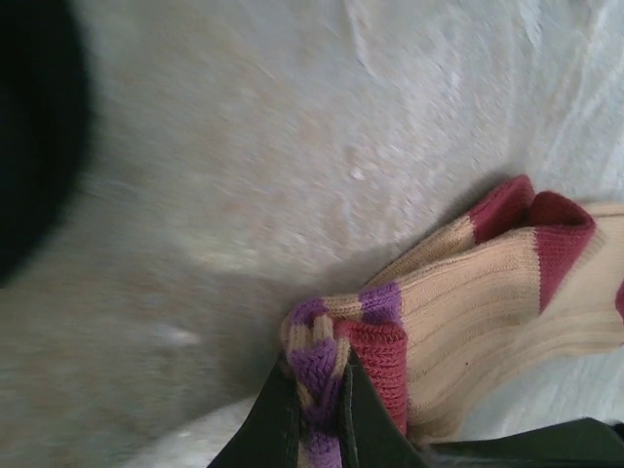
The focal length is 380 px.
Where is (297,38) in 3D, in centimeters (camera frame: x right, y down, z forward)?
(-0.3, -4.1, 7.9)

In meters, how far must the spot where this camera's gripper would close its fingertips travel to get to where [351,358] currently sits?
0.01

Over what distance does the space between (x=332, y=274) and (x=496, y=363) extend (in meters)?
0.11

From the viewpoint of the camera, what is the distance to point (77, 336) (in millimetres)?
69

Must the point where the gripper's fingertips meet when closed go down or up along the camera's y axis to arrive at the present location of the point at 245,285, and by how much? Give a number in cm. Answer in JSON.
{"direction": "up", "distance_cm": 2.2}

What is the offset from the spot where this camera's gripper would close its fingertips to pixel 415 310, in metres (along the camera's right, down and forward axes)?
(0.030, -0.010, 0.020)

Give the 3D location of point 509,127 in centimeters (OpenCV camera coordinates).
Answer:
(7.0, -3.8, 13.3)

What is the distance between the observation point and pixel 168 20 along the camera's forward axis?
0.212 ft

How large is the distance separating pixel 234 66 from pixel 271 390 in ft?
0.20

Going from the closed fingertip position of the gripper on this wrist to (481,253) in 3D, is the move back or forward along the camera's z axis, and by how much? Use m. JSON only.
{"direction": "forward", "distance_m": 0.029}

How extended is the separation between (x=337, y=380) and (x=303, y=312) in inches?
0.75

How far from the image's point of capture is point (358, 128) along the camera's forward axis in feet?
0.31

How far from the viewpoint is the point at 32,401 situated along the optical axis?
0.07 m

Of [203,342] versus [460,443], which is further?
[460,443]

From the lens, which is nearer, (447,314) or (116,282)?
(116,282)

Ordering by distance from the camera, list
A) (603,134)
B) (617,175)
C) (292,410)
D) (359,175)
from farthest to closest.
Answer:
(617,175), (603,134), (359,175), (292,410)

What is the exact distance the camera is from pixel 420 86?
0.10 metres

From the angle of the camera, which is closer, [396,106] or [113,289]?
[113,289]

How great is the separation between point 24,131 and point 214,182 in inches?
1.23

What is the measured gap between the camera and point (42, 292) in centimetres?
6.4

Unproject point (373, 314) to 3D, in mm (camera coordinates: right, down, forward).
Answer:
(17, 21, 104)

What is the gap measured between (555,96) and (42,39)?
6.42 inches

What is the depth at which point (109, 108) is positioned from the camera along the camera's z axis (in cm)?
6.3

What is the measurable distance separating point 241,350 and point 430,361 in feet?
0.23

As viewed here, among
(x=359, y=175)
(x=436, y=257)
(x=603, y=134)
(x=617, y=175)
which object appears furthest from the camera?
(x=617, y=175)

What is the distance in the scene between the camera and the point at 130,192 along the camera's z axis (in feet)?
0.22

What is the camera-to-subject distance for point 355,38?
0.286ft
